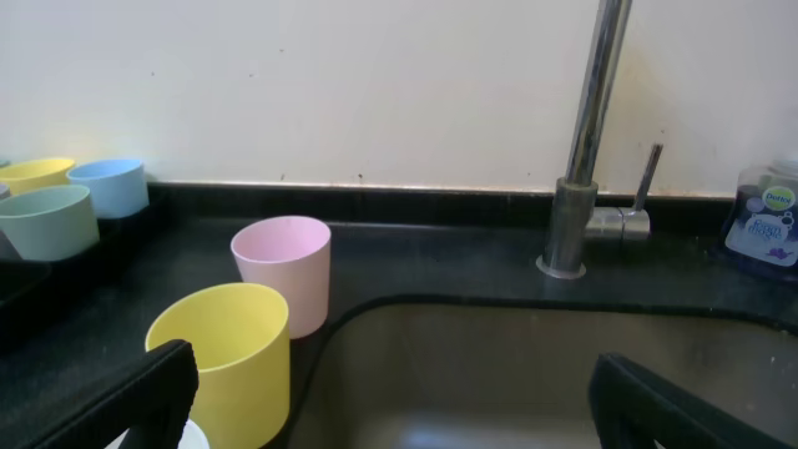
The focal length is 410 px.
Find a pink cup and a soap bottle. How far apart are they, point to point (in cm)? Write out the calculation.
Pink cup: pixel (281, 245), depth ≈ 34.3 cm
Soap bottle: pixel (757, 242), depth ≈ 40.9 cm
Offset across the image ≈ 46.1 cm
Depth offset = 40.9 - 34.3 = 6.6 cm
Total distance = sqrt(offset across the image^2 + depth offset^2) = sqrt(46.1^2 + 6.6^2) = 46.6 cm
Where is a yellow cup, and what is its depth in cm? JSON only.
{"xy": [228, 318], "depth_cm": 26.3}
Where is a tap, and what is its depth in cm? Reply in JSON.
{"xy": [580, 222], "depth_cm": 37.9}
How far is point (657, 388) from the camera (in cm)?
7.4
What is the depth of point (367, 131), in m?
0.467
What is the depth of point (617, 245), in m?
0.403
